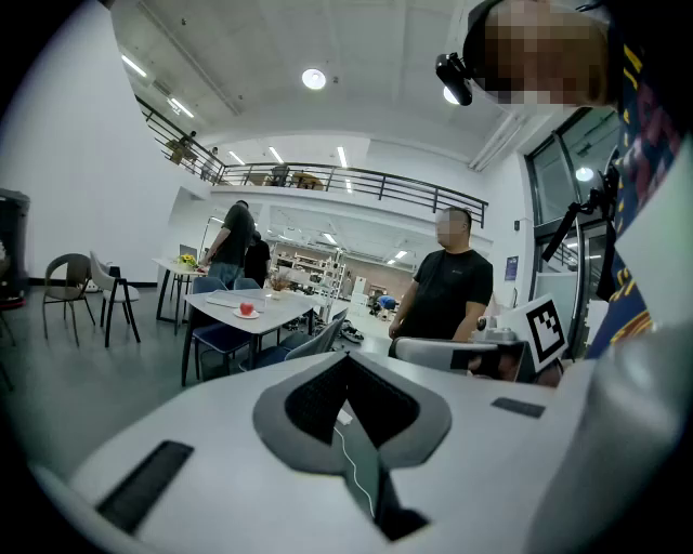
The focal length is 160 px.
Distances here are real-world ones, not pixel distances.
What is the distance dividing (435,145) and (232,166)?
5.737 meters

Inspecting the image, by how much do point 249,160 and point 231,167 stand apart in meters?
2.300

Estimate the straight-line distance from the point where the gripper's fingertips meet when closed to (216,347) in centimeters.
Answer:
121.6

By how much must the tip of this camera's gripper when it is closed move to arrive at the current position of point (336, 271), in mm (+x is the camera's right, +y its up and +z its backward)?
(-191, 127, -3167)

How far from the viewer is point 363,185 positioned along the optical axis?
3368mm

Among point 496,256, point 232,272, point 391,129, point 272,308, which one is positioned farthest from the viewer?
point 391,129

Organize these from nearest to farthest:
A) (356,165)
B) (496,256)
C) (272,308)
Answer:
(272,308) → (496,256) → (356,165)

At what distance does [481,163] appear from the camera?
2.742m

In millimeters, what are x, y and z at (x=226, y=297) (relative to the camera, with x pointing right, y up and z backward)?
(-817, -155, -982)

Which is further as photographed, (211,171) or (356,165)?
(356,165)

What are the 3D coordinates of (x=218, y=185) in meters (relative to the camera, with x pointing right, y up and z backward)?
(-3.707, 2.609, -3.711)

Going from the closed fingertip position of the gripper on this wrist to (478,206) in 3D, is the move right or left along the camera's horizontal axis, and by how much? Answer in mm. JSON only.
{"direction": "right", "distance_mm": 3035}

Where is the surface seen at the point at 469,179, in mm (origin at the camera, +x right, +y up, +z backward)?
(2994, 2315, -3054)

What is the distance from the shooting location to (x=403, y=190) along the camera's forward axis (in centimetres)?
326.2

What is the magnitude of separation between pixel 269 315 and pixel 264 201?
353.9cm

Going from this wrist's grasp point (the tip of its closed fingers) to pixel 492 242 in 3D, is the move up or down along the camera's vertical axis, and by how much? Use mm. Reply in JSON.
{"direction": "up", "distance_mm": 725}

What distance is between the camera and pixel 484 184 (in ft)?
9.777

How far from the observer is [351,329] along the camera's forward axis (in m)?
2.789

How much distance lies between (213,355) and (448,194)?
4.798m

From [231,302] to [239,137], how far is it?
20.283ft

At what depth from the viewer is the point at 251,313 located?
87.2 cm

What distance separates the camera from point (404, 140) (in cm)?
319.5

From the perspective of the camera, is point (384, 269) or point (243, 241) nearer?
point (243, 241)

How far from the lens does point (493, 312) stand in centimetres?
206.9

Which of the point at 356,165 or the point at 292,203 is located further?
the point at 356,165

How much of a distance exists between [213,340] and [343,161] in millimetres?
6041

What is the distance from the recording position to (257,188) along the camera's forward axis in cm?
345.3
